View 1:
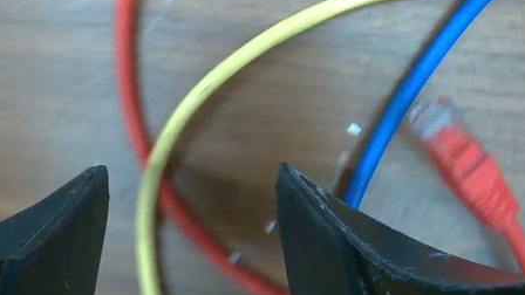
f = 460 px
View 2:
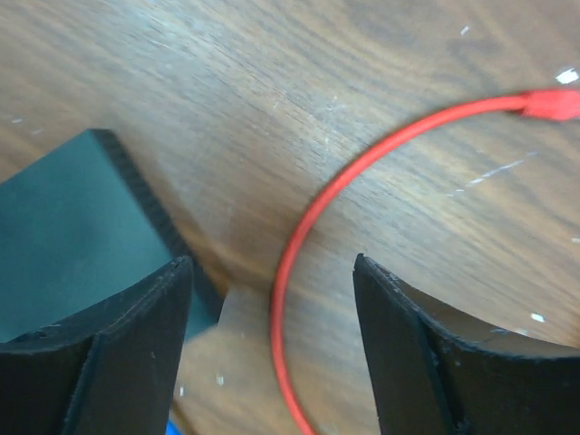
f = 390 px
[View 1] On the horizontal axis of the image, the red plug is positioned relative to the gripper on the right.
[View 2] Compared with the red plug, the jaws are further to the left in the image.
